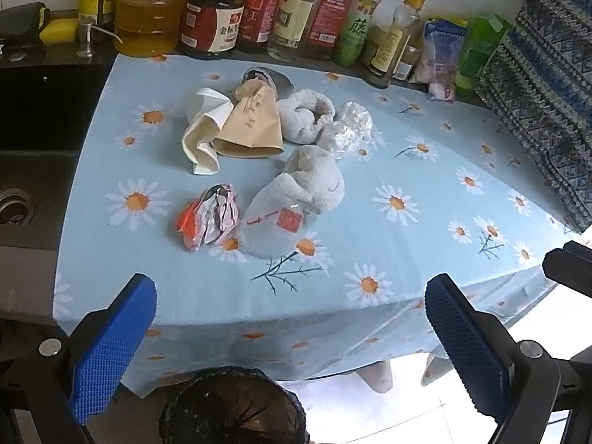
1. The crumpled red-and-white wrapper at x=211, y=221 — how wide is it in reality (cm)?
4.3 centimeters.
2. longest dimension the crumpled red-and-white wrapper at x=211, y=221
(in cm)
6.3 centimeters.
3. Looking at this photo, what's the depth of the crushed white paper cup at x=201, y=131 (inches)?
12.5 inches.
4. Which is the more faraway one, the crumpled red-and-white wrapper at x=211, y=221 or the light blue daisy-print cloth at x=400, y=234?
The light blue daisy-print cloth.
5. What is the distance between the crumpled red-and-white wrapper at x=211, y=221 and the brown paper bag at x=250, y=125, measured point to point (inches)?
5.0 inches.
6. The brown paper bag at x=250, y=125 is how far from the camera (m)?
0.365 meters.
